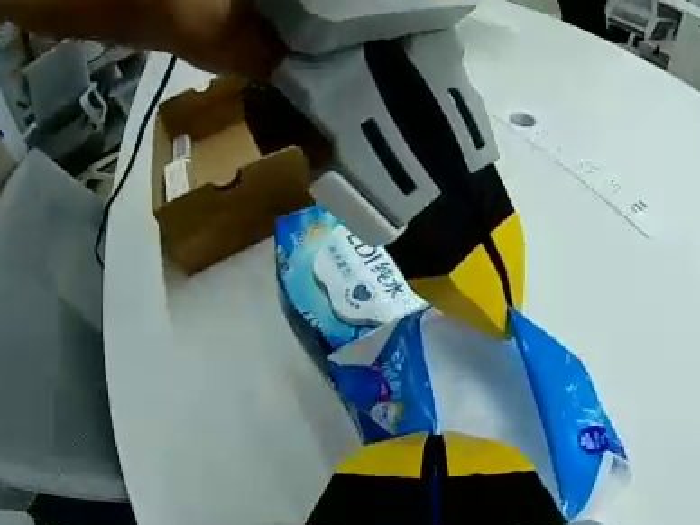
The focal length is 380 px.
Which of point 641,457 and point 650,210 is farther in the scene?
point 650,210

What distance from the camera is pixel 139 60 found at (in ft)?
8.62

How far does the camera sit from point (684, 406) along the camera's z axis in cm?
20.1

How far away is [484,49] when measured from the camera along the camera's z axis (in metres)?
0.67

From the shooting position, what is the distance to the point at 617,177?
379mm

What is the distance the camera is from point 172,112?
1.666 feet

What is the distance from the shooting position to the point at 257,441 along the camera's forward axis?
263 mm

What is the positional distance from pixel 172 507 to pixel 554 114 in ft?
2.18

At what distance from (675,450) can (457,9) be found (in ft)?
1.06

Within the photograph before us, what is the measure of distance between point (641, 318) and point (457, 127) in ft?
0.89

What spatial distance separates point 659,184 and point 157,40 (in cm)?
52.9

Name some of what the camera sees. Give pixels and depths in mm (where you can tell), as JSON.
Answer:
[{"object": "open brown cardboard box", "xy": [226, 175]}, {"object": "soft blue-and-white pack", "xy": [563, 403], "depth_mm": 121}]

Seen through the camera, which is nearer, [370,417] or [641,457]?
[370,417]

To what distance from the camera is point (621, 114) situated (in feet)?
1.55

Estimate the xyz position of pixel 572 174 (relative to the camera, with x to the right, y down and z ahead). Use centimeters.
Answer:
(26.4, -11.0, 39.2)

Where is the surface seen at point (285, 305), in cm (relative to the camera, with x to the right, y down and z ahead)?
(-5.8, 3.8, 33.7)

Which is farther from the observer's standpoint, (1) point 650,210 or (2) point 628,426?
(1) point 650,210

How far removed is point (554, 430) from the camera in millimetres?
113
